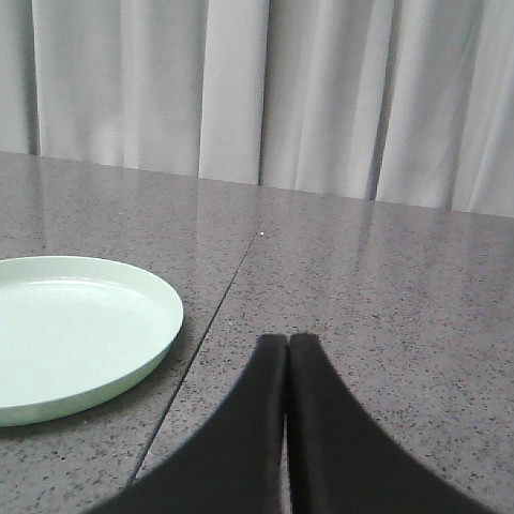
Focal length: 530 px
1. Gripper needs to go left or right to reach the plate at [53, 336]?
left
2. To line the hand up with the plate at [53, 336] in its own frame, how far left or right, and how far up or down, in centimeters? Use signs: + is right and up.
-15.2, -11.5
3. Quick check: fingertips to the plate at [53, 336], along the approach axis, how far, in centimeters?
20.4
